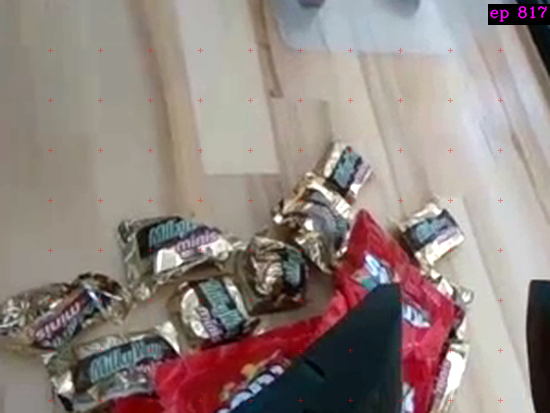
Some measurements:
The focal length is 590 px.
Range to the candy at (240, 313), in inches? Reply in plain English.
The candy at (240, 313) sits 10.8 inches from the camera.
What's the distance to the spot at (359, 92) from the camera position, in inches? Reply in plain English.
The spot at (359, 92) lies at roughly 14.9 inches from the camera.
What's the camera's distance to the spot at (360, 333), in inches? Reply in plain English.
The camera sees the spot at (360, 333) at a depth of 3.2 inches.
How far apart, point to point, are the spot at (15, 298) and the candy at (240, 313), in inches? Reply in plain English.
The distance from the spot at (15, 298) to the candy at (240, 313) is 3.5 inches.
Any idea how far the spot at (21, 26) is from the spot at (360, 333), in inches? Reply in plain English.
The segment joining the spot at (21, 26) and the spot at (360, 333) has a length of 11.7 inches.
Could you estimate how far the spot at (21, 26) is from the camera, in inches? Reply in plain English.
Seen from the camera, the spot at (21, 26) lies at a depth of 12.7 inches.
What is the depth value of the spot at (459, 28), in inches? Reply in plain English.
The spot at (459, 28) is at a depth of 15.4 inches.
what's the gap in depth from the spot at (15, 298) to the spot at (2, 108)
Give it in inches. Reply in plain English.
The distance from the camera to the spot at (2, 108) exceeds that to the spot at (15, 298) by 1.6 inches.
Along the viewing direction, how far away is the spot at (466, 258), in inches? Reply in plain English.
The depth of the spot at (466, 258) is 13.6 inches.
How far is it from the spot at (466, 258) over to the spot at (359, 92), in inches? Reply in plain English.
The spot at (466, 258) and the spot at (359, 92) sit about 4.9 inches from each other.
